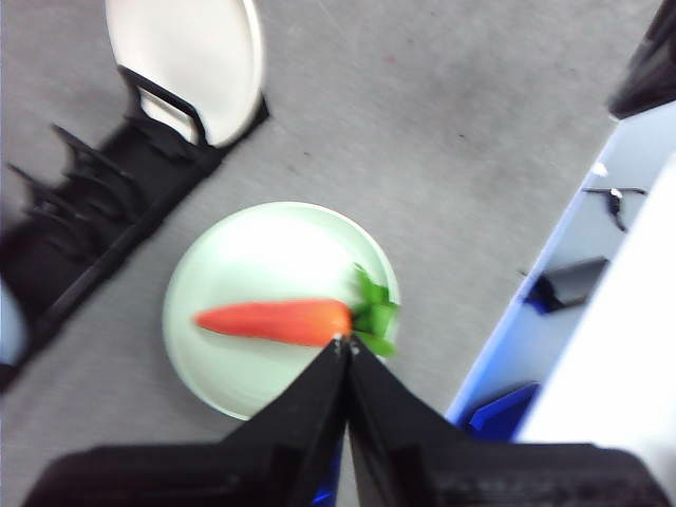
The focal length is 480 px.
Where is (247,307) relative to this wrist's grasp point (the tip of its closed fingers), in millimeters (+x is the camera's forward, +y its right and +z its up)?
(286, -86, -20)

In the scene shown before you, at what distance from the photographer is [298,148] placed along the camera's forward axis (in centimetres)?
51.2

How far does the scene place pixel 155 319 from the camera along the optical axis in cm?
44.5

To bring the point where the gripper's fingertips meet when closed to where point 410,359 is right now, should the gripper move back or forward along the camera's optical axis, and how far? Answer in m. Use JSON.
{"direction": "forward", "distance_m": 0.279}

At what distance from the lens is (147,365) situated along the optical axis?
1.401 feet

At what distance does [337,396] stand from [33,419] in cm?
42.2

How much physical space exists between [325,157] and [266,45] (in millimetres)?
181

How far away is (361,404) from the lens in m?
0.095

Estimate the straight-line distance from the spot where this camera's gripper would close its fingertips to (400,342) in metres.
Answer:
0.294

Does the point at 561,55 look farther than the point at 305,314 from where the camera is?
Yes

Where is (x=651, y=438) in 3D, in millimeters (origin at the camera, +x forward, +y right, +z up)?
(358, 227, -138)

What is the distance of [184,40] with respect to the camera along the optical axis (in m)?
0.481

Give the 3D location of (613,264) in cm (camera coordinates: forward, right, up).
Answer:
(42.6, 23.6, -0.9)

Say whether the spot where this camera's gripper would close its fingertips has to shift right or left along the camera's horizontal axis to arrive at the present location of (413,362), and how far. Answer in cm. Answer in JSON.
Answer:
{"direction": "right", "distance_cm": 5.8}

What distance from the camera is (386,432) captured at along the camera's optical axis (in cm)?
8.2

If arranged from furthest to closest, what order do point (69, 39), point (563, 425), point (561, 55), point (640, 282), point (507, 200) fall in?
point (69, 39)
point (561, 55)
point (507, 200)
point (640, 282)
point (563, 425)

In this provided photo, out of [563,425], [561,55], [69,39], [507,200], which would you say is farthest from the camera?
[69,39]

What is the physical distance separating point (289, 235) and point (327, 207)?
0.049 m

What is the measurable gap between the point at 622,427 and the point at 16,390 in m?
0.504

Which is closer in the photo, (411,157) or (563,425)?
(563,425)

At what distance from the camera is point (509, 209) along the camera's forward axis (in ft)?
1.518

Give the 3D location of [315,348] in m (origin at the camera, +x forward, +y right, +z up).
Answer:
(0.418, -0.027, -0.082)

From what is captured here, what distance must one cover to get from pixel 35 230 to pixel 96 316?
11.8cm

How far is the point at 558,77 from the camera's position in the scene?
0.525 metres

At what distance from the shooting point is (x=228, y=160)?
51.4cm

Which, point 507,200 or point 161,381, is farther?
point 507,200

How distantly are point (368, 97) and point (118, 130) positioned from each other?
0.901ft
